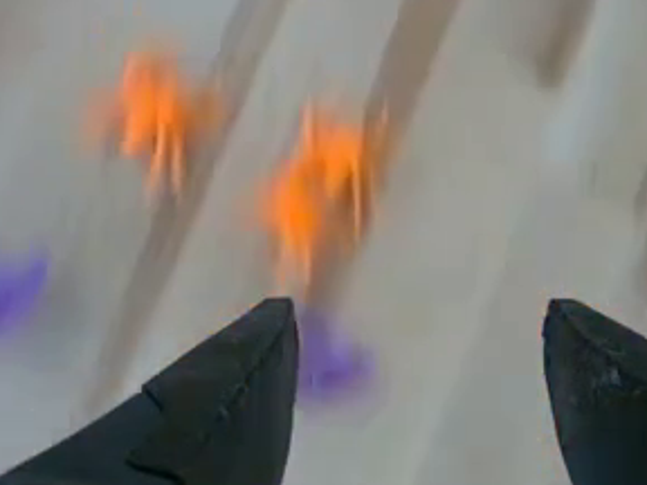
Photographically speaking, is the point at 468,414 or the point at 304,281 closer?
the point at 304,281

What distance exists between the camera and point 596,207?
22.4 cm

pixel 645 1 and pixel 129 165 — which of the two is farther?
pixel 645 1

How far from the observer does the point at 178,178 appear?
0.574ft

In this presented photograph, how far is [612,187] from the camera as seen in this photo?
0.226 m

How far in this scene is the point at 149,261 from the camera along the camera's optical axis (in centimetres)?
17.5

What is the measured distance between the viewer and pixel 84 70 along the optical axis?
165 millimetres

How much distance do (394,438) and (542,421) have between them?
5.1cm

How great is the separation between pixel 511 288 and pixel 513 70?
2.53 inches

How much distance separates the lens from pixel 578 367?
90 millimetres

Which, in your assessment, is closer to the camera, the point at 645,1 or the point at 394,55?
the point at 394,55

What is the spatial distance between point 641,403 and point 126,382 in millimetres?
129

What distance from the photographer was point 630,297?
0.763 ft

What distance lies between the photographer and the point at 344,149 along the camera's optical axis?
0.189 meters

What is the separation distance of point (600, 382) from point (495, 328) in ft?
0.431

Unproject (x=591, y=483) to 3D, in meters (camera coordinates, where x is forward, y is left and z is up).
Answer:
(0.088, -0.033, -0.029)

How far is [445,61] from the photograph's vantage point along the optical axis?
200mm

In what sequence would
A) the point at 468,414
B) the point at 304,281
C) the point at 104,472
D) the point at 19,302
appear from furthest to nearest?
the point at 468,414 > the point at 304,281 > the point at 19,302 > the point at 104,472

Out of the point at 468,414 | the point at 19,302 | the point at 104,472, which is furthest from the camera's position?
the point at 468,414

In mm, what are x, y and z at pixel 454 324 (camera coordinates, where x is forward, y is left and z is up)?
(209, -38, -23)

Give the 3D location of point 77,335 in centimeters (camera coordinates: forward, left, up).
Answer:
(17.1, 5.6, -2.1)

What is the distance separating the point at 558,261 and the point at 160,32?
13.3cm

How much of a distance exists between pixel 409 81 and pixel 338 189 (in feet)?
0.120
